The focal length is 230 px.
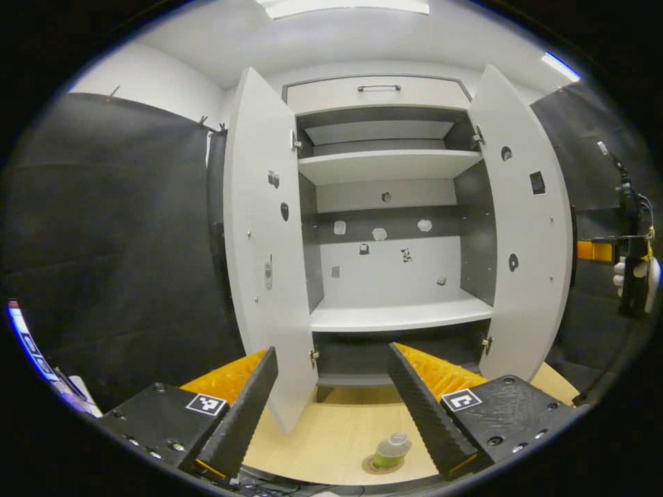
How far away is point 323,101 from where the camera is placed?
43.7cm

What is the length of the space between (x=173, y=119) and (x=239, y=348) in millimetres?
1445

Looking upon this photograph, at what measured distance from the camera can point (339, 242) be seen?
702 millimetres

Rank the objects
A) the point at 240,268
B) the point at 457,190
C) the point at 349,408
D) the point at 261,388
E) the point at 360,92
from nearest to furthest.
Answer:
the point at 261,388, the point at 240,268, the point at 360,92, the point at 349,408, the point at 457,190

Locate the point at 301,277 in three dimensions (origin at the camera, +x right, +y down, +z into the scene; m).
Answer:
(-0.062, 0.067, 0.445)

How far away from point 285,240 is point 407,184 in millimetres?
480

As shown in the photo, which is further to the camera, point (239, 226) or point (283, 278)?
point (283, 278)

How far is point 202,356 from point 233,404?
1073mm

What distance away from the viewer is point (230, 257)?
235 millimetres

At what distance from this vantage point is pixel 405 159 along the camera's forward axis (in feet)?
1.542

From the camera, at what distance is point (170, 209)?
769mm

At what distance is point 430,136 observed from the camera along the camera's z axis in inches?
23.65

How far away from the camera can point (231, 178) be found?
22.9 centimetres

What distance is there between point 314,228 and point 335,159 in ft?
0.814

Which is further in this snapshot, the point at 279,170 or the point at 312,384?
the point at 312,384

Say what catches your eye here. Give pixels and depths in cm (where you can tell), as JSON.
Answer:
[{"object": "green bottle", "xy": [390, 452]}, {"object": "cabinet", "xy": [389, 207], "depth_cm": 67.1}]

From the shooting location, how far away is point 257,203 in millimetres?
292

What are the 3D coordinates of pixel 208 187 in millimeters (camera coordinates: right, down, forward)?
(-653, -370, 1000)
